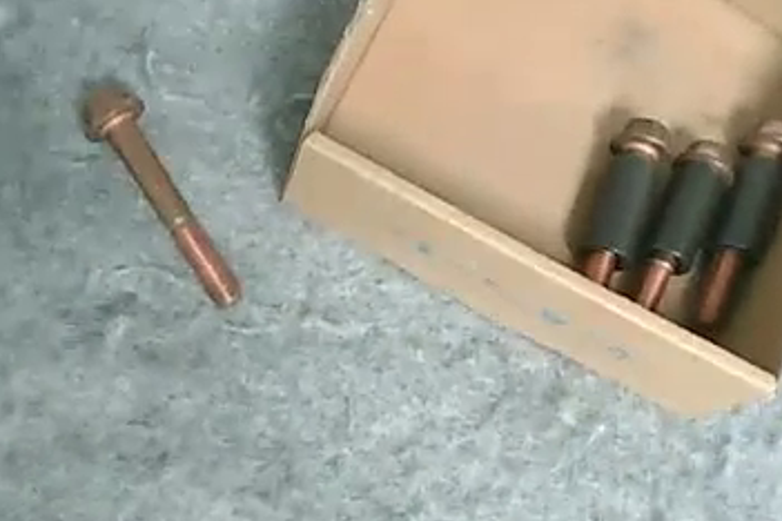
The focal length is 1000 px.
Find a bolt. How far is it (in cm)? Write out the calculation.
Location: (114, 110)
Edges: (99, 90), (212, 300)
Size in the image = sqrt((212 - 99)^2 + (300 - 90)^2) = 238 px
Actual size ≈ 7.2 cm
Distance = focal length * actual size / size in the image = 1000 * 7.2 / 238 = 30.3 cm
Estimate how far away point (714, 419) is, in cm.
33.5
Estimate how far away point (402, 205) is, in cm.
28.0
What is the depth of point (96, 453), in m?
0.301
